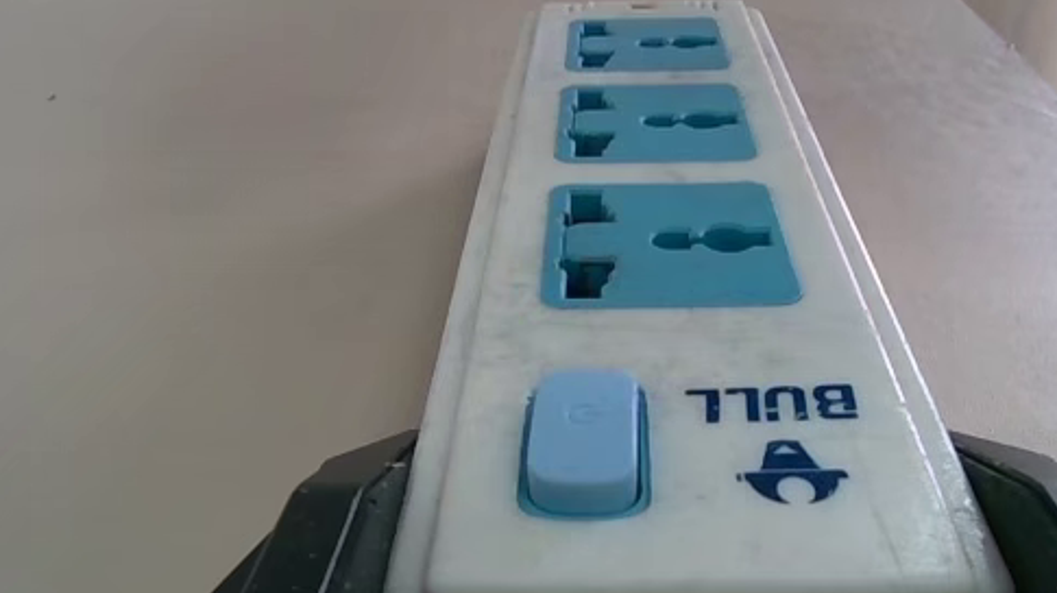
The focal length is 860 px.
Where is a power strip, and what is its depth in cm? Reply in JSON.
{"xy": [691, 526], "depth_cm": 7.9}
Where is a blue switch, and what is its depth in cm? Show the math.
Location: (585, 465)
Edges: (526, 442), (644, 442)
Size in pixels = 644 − 526 = 118 px
True size ≈ 1.1 cm
Depth = focal length × true size / size in pixels = 860 × 1.1 / 118 = 8.0 cm
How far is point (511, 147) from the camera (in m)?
0.144
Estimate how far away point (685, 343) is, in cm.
9.8
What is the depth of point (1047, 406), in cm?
14.1
